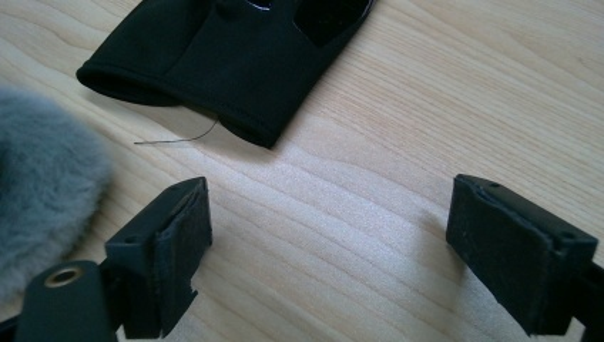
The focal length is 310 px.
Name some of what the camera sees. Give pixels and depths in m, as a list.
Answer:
- mitten (34, 171): 0.100 m

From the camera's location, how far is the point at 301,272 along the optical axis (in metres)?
0.098

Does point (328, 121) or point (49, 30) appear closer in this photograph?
point (328, 121)

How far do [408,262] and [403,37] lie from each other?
11.1cm

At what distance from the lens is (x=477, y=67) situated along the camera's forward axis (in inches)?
5.63

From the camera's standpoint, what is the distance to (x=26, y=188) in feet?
0.323

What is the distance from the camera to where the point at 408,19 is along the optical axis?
6.29 inches

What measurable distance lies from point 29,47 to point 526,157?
22.8 centimetres

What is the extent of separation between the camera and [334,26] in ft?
0.470

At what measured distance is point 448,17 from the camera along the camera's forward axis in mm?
161

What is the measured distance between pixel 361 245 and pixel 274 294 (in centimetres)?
3.2

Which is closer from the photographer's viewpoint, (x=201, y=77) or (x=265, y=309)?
(x=265, y=309)

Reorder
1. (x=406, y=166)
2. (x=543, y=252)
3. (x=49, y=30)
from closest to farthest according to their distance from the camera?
(x=543, y=252)
(x=406, y=166)
(x=49, y=30)

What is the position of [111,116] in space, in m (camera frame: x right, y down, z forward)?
(-0.079, -0.023, 0.129)

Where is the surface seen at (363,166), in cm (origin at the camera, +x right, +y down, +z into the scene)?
(2.4, -0.2, 11.7)

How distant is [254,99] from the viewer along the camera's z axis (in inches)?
4.63

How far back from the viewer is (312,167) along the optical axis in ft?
0.384

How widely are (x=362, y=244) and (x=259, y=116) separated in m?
0.059
